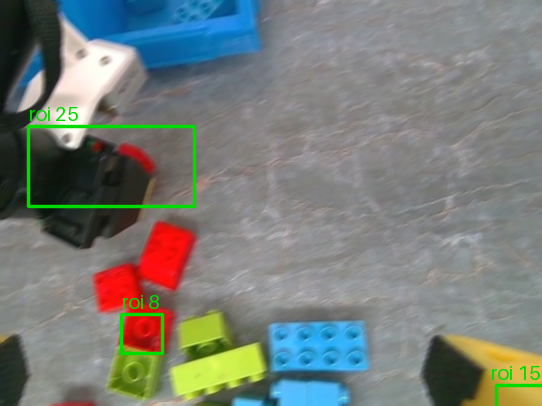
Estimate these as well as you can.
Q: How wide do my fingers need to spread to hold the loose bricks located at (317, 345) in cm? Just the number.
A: 3.1
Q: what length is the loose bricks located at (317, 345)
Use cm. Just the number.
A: 6.3
